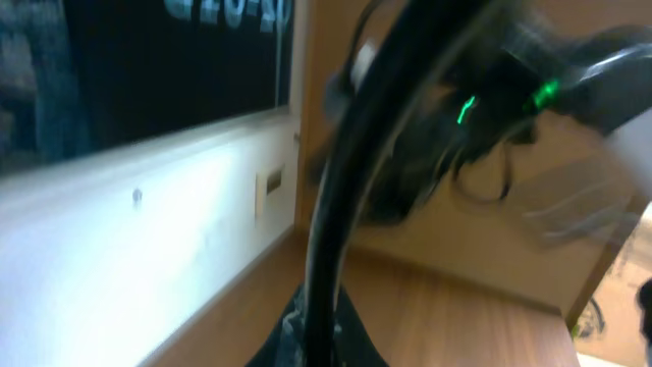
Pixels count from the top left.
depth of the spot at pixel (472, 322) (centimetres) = 79.1
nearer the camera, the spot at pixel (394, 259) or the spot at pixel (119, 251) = spot at pixel (119, 251)
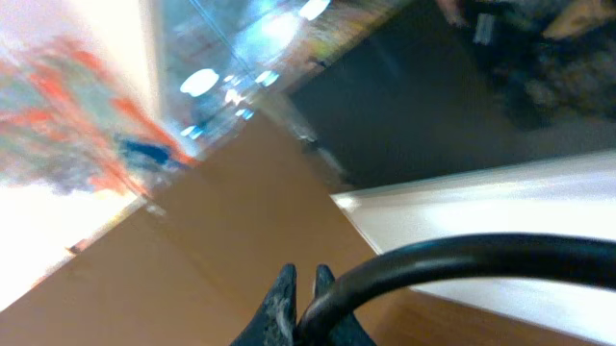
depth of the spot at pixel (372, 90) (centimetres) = 80.4
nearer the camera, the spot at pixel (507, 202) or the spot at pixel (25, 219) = spot at pixel (507, 202)
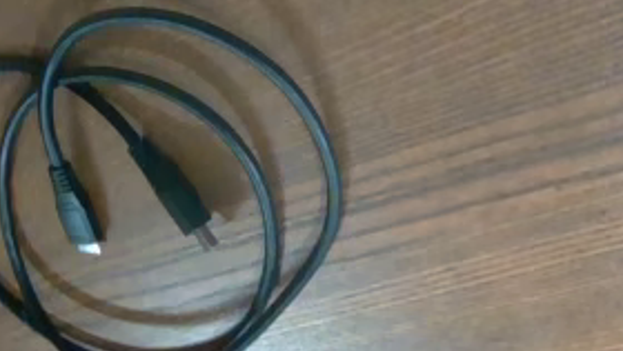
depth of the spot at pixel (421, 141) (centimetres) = 25.4
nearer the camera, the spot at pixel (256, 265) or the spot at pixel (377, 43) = spot at pixel (377, 43)
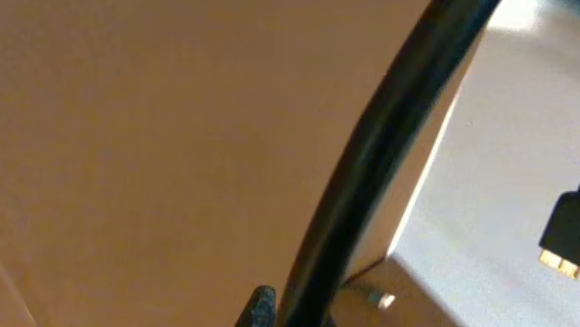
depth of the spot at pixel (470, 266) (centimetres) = 55.5
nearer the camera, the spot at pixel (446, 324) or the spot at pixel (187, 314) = spot at pixel (187, 314)
